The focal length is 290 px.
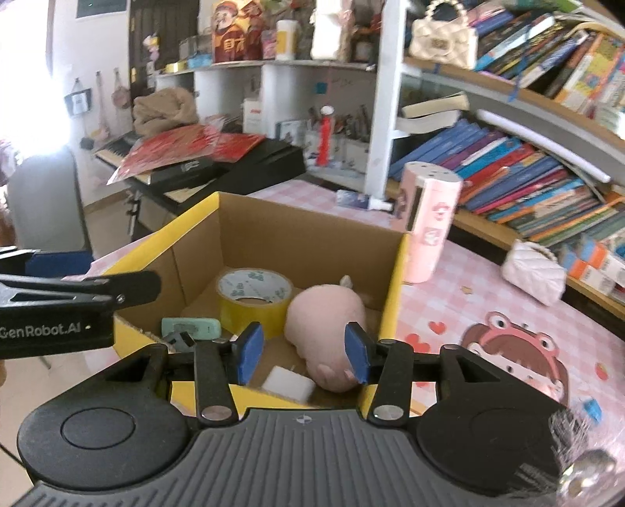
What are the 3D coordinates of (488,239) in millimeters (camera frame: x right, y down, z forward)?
(361, -39, 484)

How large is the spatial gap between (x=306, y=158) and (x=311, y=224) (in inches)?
20.50

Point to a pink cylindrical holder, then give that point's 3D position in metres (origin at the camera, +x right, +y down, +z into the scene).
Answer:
[428,226], at (0.163, -0.043, 0.353)

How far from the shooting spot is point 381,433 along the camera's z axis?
5.0cm

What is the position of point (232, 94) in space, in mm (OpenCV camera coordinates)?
(-294, -693, 1056)

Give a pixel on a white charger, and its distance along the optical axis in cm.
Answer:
(288,383), 24.5 cm

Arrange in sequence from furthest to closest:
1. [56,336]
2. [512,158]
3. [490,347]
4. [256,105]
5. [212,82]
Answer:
[212,82] > [256,105] > [512,158] > [490,347] > [56,336]

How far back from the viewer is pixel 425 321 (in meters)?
0.348

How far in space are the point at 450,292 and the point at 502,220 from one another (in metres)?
0.263

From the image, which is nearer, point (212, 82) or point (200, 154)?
point (200, 154)

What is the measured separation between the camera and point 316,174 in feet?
2.449

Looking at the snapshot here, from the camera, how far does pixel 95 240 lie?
1681 millimetres

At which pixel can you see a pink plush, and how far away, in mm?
(326, 326), 249 mm

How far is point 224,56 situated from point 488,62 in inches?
30.08

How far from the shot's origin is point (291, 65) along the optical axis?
0.752 m

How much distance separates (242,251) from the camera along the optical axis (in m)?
0.385

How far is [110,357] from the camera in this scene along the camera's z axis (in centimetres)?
27.0

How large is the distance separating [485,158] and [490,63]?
19.8 cm

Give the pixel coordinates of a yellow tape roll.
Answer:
[254, 298]

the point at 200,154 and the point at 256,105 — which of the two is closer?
the point at 200,154

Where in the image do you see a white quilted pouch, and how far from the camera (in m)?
(533,271), 0.367 m

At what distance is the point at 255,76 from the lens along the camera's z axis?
102.0cm
